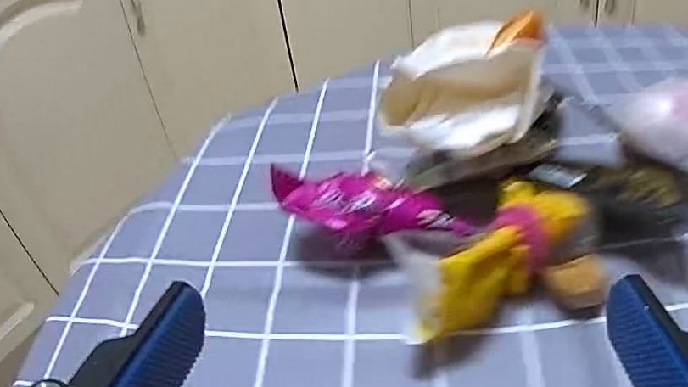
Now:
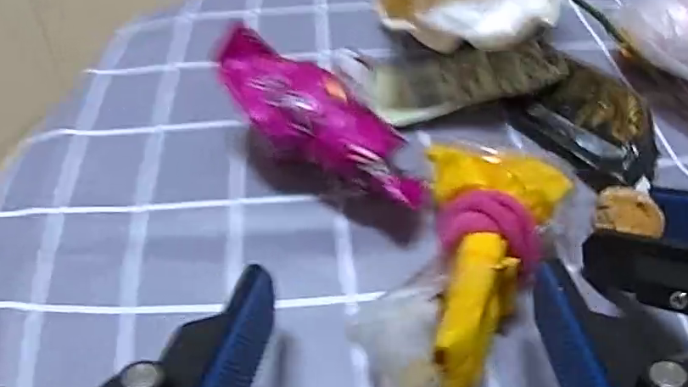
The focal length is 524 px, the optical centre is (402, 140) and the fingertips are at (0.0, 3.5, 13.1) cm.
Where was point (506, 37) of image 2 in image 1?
[470, 149]
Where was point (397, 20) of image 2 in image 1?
[403, 132]
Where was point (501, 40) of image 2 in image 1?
[467, 150]
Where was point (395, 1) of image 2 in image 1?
[399, 116]
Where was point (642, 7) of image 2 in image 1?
[636, 99]
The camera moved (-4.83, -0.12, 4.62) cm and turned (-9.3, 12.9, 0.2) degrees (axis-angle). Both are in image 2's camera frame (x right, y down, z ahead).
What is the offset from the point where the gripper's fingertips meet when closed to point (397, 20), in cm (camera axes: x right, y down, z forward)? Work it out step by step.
Match in image 1: (403, 132)
Lens distortion: small
Without the rotation = (403, 132) rotated by (9.3, -12.9, -0.2) degrees = (282, 44)
Shift in x = 282 - 397 = -115 px
Pixels from centre = 282 - 402 = -120 px
Depth = (focal length * move right - pixels from centre * move ahead) / shift = (524 * (-4.83) - (-120) * 4.62) / (-115) = (-2530.92 - (-554.4)) / (-115) = -1976.52 / (-115) = 17.2 cm
Right of the camera = (x - centre x) * depth / focal length = (397 - 402) * 17.2 / 524 = -0.2 cm
Down from the camera = (y - centre y) * depth / focal length = (20 - 140) * 17.2 / 524 = -3.9 cm
From the fingertips = (right, down, depth) - fingertips = (-0.2, -3.9, 17.2) - (0.0, 3.5, 13.1) = (-0.2, -7.4, 4.1) cm
Between the fingers? no
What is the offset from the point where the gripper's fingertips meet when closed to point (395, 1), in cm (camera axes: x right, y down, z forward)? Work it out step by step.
Match in image 1: (399, 116)
Lens distortion: small
Without the rotation = (399, 116) rotated by (9.3, -12.9, -0.2) degrees = (277, 27)
Shift in x = 277 - 395 = -118 px
Pixels from centre = 277 - 402 = -125 px
Depth = (focal length * move right - pixels from centre * move ahead) / shift = (524 * (-4.83) - (-125) * 4.62) / (-118) = (-2530.92 - (-577.5)) / (-118) = -1953.42 / (-118) = 16.6 cm
Right of the camera = (x - centre x) * depth / focal length = (395 - 402) * 16.6 / 524 = -0.2 cm
Down from the camera = (y - centre y) * depth / focal length = (1 - 140) * 16.6 / 524 = -4.4 cm
From the fingertips = (right, down, depth) - fingertips = (-0.2, -4.4, 16.6) - (0.0, 3.5, 13.1) = (-0.2, -7.9, 3.5) cm
Between the fingers? no
